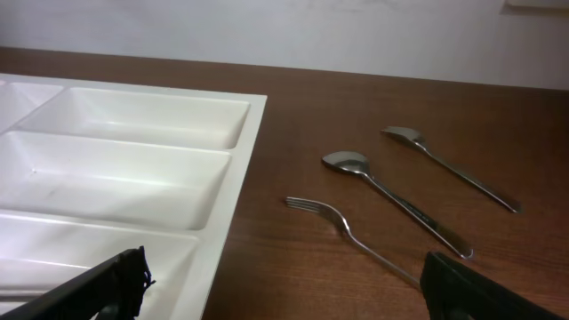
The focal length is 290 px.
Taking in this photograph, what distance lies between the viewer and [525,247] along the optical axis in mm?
279

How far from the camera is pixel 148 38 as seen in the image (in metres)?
0.575

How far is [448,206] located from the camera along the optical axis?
12.47 inches

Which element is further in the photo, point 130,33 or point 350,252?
point 130,33

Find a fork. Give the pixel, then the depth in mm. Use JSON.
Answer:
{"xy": [342, 226], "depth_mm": 291}

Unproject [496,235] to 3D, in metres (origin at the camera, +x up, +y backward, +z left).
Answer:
(-0.077, -0.290, -0.218)

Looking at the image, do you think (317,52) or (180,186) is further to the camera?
(317,52)

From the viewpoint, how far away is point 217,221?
23.0 centimetres

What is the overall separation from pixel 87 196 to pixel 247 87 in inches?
12.17

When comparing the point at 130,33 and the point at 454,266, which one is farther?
the point at 130,33

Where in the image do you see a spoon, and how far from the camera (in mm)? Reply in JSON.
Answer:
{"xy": [412, 209], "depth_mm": 309}

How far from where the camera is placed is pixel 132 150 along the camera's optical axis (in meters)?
0.303

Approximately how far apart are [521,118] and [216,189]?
50.4cm

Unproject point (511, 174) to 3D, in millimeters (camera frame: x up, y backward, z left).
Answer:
(-20, -362, -291)

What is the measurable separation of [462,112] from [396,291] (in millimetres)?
368

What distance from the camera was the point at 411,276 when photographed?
252 mm

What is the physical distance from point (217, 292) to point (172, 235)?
2.46 inches

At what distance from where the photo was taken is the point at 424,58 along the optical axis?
555 millimetres

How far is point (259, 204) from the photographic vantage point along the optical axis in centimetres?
31.1
